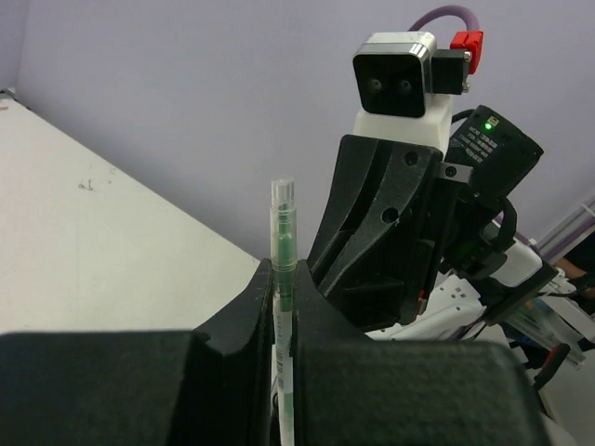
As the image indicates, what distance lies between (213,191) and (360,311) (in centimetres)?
61.2

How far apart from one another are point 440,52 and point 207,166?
60.5 centimetres

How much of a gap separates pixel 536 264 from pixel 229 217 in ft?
1.828

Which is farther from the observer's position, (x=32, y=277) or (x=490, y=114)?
(x=32, y=277)

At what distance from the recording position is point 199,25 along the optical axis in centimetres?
62.8

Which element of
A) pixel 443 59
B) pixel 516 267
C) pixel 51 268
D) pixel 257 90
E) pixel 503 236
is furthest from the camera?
pixel 257 90

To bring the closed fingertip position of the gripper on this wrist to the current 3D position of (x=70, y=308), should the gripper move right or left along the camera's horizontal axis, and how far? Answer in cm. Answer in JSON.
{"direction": "left", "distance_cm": 29.0}

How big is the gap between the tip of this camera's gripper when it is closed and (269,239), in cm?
63.0

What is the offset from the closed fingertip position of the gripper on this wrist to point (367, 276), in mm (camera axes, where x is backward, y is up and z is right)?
(-42, -2, 42)

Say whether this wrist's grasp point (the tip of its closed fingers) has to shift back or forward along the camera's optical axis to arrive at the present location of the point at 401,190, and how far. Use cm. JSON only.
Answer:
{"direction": "forward", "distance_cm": 3.8}

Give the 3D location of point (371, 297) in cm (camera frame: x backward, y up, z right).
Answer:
(-19.6, -3.9, 3.7)

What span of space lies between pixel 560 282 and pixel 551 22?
44.2cm

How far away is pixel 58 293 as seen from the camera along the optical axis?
1.522ft

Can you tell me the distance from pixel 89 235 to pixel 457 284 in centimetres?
55.9

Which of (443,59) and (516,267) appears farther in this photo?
(516,267)

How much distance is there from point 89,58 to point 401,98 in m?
0.722

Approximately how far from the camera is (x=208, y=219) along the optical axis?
2.569 ft

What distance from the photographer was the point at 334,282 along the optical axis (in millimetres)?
171

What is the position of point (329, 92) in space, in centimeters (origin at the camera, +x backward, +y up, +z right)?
(-62.9, 23.2, 4.6)

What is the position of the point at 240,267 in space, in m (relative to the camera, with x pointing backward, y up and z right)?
(-0.698, -0.080, -0.121)

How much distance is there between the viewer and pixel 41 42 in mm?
700

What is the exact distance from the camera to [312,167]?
0.691 m

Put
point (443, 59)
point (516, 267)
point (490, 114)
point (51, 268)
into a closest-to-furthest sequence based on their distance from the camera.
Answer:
point (443, 59)
point (490, 114)
point (516, 267)
point (51, 268)

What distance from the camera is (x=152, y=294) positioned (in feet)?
1.779

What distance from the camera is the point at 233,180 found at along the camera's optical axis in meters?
0.735

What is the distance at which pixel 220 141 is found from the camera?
27.85 inches

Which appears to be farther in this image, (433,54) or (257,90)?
(257,90)
